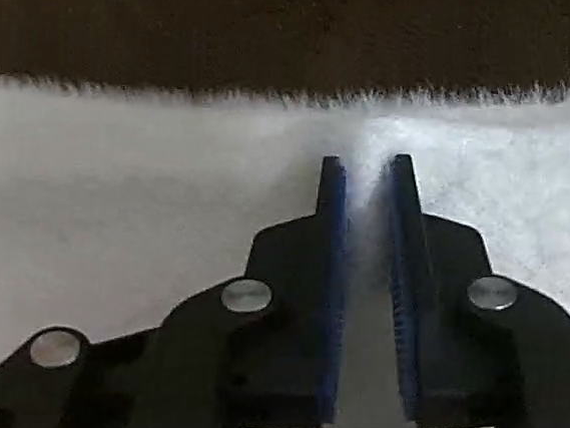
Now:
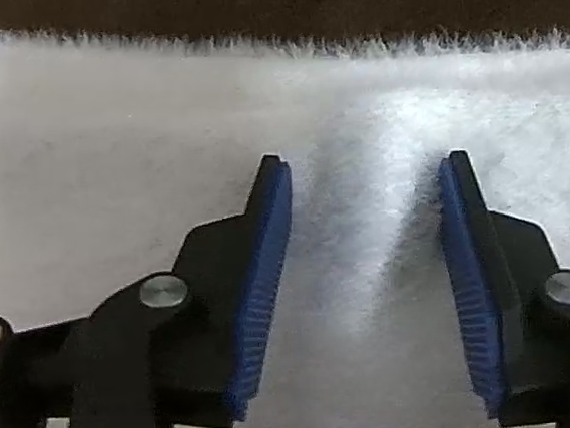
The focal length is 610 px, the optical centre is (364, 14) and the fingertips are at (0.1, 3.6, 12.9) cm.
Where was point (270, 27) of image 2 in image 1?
[265, 77]
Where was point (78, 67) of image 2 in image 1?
[83, 114]
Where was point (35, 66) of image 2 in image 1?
[41, 112]
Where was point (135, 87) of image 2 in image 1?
[139, 133]
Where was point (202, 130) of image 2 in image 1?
[205, 171]
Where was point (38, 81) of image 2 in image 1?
[44, 125]
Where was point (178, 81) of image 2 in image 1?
[179, 128]
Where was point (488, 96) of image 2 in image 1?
[466, 126]
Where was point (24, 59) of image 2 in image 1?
[30, 105]
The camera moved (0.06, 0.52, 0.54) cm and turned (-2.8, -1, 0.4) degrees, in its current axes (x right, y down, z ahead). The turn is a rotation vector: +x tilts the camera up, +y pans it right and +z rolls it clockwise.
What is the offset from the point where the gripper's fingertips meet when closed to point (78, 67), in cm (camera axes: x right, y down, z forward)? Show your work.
Match in image 1: (83, 114)
Lens distortion: too large to triangulate
Depth ~ 13.9 cm
Right of the camera ~ -7.1 cm
Down from the camera ~ 1.3 cm
From the fingertips = (right, down, depth) - fingertips = (-7.1, 1.3, 13.9) - (0.1, 3.6, 12.9) = (-7.2, -2.3, 1.0) cm
Between the fingers? no
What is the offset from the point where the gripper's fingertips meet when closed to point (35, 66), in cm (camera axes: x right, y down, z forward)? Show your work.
Match in image 1: (41, 112)
Lens distortion: too large to triangulate
Depth ~ 14.0 cm
Right of the camera ~ -8.4 cm
Down from the camera ~ 1.3 cm
From the fingertips = (right, down, depth) - fingertips = (-8.4, 1.3, 14.0) - (0.1, 3.6, 12.9) = (-8.5, -2.3, 1.1) cm
Between the fingers? no
